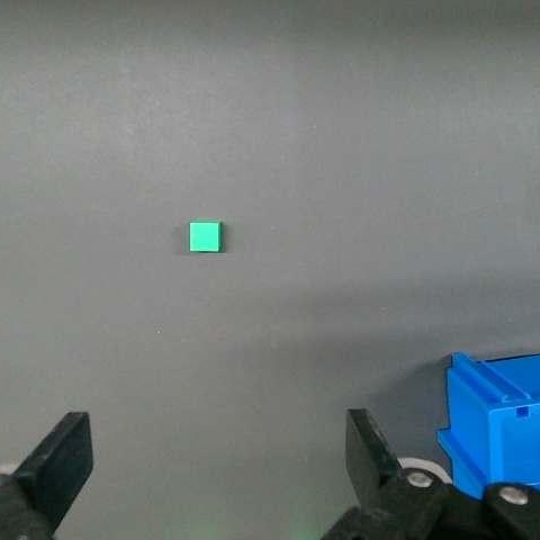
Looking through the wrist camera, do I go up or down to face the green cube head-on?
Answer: up
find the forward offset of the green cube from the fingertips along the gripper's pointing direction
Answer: 39.3 centimetres
